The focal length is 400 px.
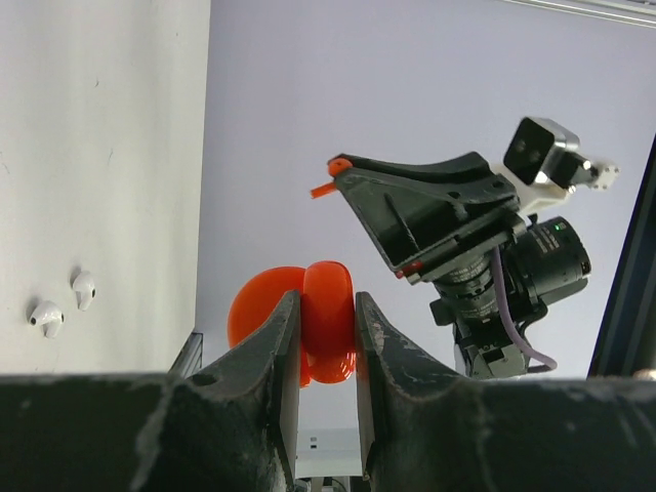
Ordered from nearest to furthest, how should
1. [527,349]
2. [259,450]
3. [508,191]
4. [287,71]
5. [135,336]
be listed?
[259,450], [508,191], [527,349], [135,336], [287,71]

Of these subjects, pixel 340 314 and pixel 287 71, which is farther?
pixel 287 71

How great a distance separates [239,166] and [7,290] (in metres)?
0.56

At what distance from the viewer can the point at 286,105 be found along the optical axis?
29.18 inches

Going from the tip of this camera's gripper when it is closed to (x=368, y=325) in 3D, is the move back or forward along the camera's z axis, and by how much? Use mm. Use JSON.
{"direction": "back", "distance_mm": 44}

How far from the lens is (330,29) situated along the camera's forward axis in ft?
2.37

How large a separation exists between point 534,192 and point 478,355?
0.513 feet

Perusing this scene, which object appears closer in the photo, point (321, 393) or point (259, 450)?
point (259, 450)

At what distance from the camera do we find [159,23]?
1.364 ft

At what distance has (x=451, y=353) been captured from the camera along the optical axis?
879 millimetres

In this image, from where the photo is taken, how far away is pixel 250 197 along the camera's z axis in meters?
0.77

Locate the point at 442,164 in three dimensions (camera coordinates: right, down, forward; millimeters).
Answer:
(79, -59, 294)

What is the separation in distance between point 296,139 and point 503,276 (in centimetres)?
52.8

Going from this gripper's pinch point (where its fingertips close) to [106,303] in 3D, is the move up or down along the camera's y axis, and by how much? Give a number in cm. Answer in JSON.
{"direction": "down", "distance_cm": 3.2}

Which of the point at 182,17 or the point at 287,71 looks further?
the point at 287,71

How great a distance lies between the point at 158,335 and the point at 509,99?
751mm

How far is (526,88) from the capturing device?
781 millimetres

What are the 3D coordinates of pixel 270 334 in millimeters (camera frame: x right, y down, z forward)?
(-16, 22, 99)

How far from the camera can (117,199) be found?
0.35m

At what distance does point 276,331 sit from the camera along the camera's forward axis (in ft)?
0.33

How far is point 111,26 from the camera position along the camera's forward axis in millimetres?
309

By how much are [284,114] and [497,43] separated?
1.412 feet

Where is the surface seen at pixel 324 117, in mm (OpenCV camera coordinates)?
(-19, -241, 752)

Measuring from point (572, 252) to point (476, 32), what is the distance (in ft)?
1.97

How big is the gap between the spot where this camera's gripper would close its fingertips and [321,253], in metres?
0.66

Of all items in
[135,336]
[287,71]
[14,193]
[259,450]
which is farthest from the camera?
[287,71]

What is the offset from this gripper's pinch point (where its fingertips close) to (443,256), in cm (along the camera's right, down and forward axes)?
(7.7, -1.1, 12.6)
